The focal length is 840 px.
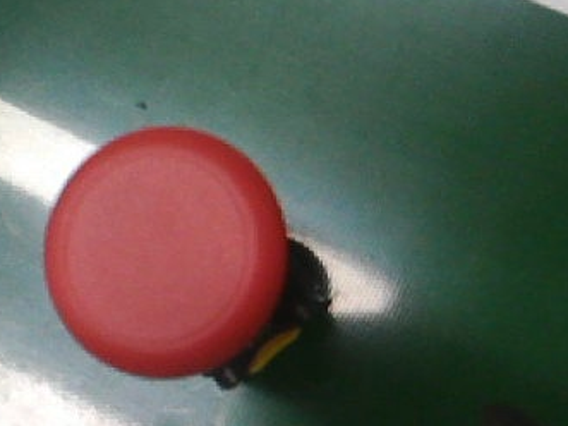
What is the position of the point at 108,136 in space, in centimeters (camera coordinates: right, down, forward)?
(-4.3, -1.9, 20.3)

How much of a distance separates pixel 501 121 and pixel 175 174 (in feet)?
0.350

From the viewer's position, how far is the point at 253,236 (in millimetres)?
109

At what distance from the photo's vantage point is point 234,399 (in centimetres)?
19.2

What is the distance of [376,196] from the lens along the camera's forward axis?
0.642 feet

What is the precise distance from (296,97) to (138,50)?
0.041m

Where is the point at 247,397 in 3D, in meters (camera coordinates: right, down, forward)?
(-0.008, 0.042, 0.191)

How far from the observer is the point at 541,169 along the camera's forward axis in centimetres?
19.3

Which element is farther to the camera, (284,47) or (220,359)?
(284,47)

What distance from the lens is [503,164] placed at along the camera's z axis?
0.194m

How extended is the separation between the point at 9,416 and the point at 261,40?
0.353 ft

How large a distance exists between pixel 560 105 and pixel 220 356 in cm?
11.8

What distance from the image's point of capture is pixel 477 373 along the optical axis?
0.617 feet

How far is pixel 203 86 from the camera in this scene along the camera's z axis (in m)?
0.203

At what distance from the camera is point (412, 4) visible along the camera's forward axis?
201mm

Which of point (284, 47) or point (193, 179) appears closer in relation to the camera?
point (193, 179)

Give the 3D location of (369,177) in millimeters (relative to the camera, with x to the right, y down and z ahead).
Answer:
(20, -8, 196)

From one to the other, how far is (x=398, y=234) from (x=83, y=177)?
0.097 m

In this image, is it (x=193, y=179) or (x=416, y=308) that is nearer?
(x=193, y=179)

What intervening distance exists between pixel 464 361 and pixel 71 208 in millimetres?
108

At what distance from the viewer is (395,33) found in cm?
20.1
